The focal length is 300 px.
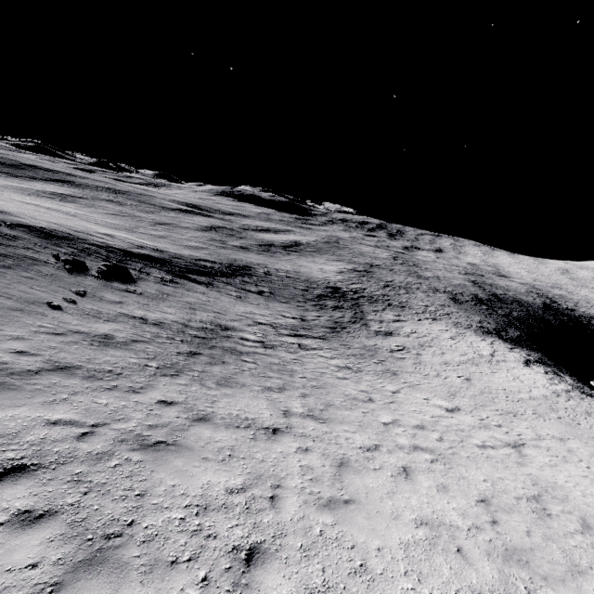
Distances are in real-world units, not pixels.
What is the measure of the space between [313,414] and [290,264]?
137 ft

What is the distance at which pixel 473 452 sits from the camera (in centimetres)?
1145

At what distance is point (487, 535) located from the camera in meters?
7.00

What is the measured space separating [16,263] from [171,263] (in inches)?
603

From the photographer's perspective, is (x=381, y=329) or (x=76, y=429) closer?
(x=76, y=429)

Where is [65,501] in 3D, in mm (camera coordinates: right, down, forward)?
(-3624, 3203, 4648)

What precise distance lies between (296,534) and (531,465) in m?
11.1

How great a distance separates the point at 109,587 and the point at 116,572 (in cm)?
20

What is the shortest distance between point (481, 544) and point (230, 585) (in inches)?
229

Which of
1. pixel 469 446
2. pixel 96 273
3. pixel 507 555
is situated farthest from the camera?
pixel 96 273

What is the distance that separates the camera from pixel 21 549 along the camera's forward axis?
3.83 metres

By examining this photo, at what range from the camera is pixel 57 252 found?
18.9 metres

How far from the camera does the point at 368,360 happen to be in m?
21.8

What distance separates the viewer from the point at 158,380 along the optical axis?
31.4 ft

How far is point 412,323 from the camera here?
35.0 meters

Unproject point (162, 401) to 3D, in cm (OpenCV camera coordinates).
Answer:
(-383, 298, 848)

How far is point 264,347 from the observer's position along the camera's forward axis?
1800cm

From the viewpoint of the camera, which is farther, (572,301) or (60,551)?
(572,301)

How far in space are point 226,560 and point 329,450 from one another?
4.79 m

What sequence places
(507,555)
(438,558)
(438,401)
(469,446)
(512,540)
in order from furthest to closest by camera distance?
(438,401) > (469,446) > (512,540) > (507,555) > (438,558)

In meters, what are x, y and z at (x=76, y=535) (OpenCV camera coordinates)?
(-3.13, 3.40, 4.22)

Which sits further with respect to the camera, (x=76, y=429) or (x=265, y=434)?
(x=265, y=434)

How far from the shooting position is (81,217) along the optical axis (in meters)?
38.7
